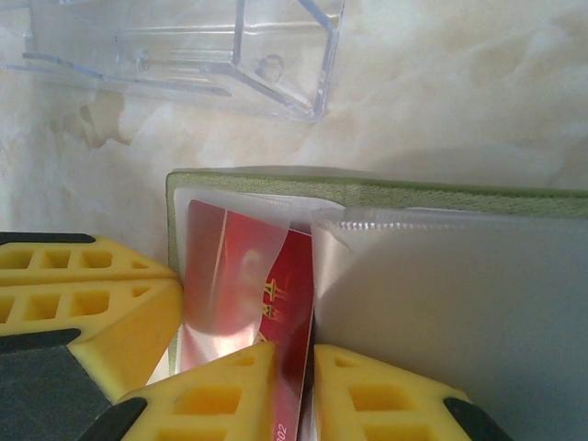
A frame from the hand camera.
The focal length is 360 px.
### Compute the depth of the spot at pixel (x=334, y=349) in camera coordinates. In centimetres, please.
about 8.4 cm

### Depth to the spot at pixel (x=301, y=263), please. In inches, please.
about 3.7 in

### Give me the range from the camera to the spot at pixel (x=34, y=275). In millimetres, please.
about 110 mm

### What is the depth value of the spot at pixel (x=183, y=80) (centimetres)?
about 12.3 cm

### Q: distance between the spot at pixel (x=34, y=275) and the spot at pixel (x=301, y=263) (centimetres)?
about 8.3 cm

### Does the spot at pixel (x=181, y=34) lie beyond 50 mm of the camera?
yes

